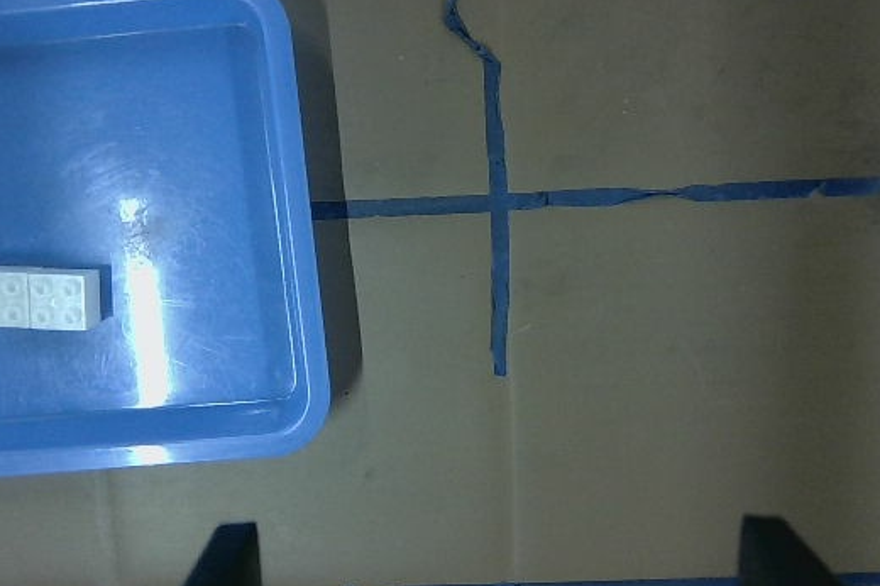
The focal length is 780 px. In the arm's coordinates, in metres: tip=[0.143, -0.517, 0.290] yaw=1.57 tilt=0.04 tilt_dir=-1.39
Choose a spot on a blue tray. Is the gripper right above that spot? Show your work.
Blue tray: pixel (107, 124)
Where the gripper would land: (479, 301)
Gap right in the picture ≈ -0.209 m
Gap up in the picture ≈ 0.106 m
Picture right, in the arm's axes = (cos(yaw), sin(yaw)) = (cos(1.57), sin(1.57)) = (0.001, 1.000)
Picture up, in the arm's axes = (-sin(yaw), cos(yaw)) = (-1.000, 0.001)
Move = gap right × picture right + gap up × picture up = -0.209 × (0.001, 1.000) + 0.106 × (-1.000, 0.001) = (-0.106, -0.209) m
Target = tip + move = (0.143, -0.517) + (-0.106, -0.209) = (0.037, -0.726) m
Length of the move = √((-0.106)² + (-0.209)²) = 0.234 m
Lined up (within 0.02 m)? 0.234 ≥ 0.02, so no
